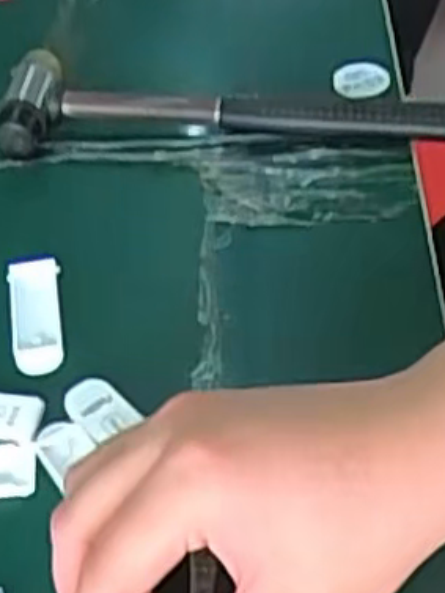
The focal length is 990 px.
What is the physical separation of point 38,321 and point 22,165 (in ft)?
0.36

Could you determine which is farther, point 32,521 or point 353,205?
point 353,205

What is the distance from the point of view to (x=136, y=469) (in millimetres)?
283

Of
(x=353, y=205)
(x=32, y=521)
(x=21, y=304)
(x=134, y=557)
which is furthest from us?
(x=353, y=205)

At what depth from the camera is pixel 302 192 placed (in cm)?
46.5

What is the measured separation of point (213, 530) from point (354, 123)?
10.27 inches

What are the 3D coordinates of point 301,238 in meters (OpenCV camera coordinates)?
(0.034, -0.025, 0.446)

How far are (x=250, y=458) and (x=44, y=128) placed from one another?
268 mm

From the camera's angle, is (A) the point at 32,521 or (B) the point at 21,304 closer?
(A) the point at 32,521

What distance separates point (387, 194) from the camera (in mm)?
460

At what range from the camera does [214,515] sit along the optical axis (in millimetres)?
265

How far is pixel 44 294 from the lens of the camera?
0.42 m

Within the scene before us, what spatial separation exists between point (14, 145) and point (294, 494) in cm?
27.5

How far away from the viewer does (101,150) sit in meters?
0.49

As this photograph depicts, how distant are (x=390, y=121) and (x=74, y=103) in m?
0.15

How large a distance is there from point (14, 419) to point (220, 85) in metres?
1.38

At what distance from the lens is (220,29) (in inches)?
60.80

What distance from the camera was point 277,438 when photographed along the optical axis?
274 mm

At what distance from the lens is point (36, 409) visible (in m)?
0.38

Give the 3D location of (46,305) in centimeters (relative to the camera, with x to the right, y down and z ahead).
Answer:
(-7.4, 0.4, 41.5)

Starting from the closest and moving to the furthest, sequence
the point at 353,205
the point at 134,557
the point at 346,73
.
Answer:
the point at 134,557 → the point at 353,205 → the point at 346,73

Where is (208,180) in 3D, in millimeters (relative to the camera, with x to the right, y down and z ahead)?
(-7, -52, 467)

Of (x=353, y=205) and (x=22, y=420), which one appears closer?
(x=22, y=420)
